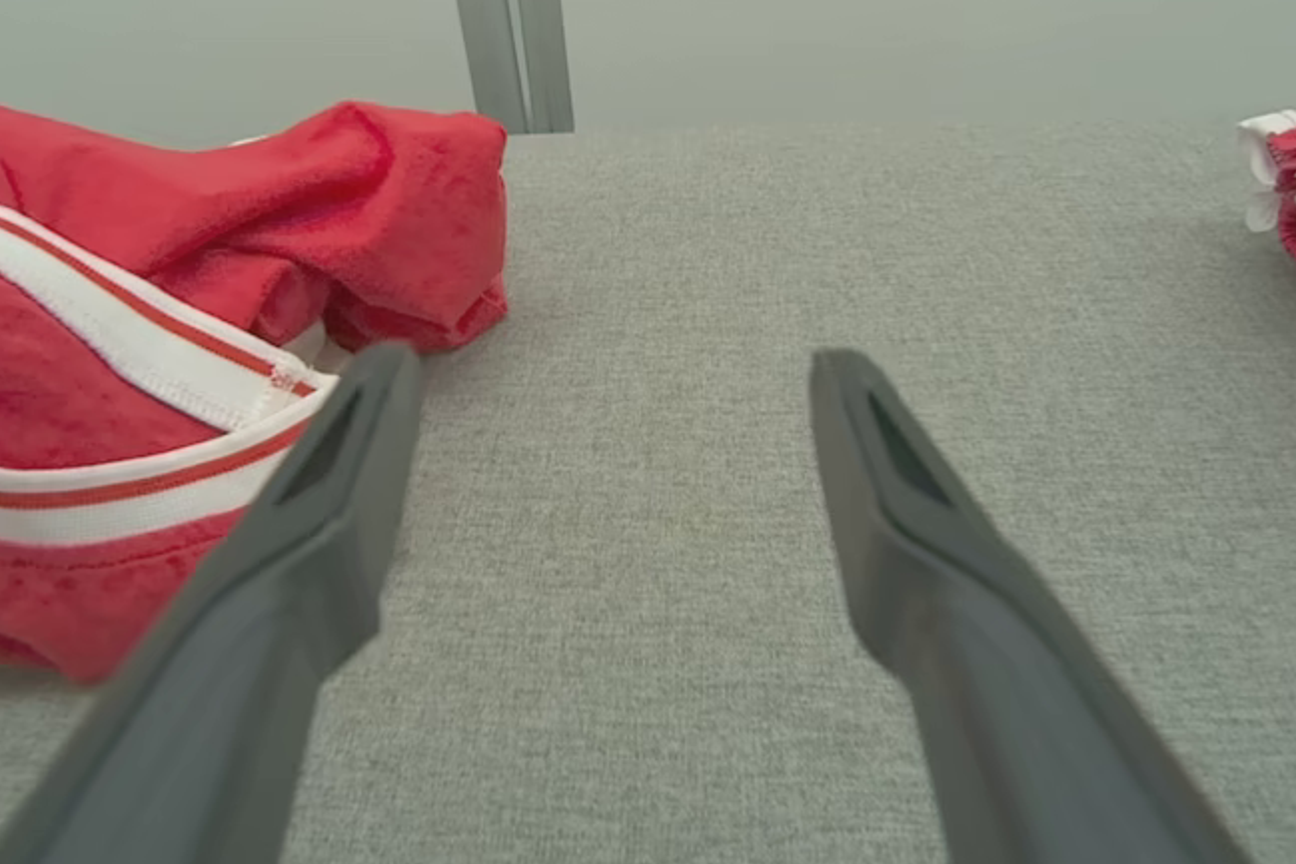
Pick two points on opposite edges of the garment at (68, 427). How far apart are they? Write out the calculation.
Physical size ≈ 12.7 cm
Edges: (64, 673), (74, 128)
Apparent size = sqrt((74 - 64)^2 + (673 - 128)^2) = 545 px
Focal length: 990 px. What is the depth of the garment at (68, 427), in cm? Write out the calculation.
Distance from the camera = focal length * physical size / apparent size = 990 * 12.7 / 545 = 23.1 cm
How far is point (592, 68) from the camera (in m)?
0.753
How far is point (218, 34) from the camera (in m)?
0.768
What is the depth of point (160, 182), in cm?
23.9
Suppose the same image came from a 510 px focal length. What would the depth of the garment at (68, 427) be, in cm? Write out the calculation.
Distance from the camera = focal length * physical size / apparent size = 510 * 12.7 / 545 = 11.9 cm
